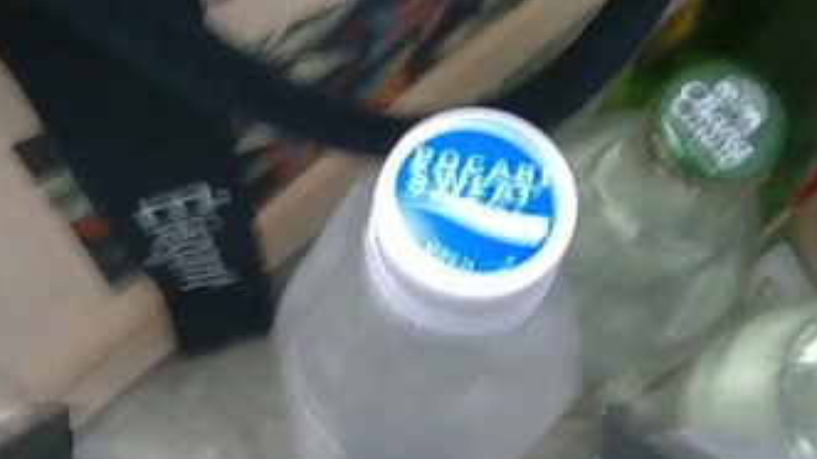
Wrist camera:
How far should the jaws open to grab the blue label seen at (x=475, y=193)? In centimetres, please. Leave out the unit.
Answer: 2.4
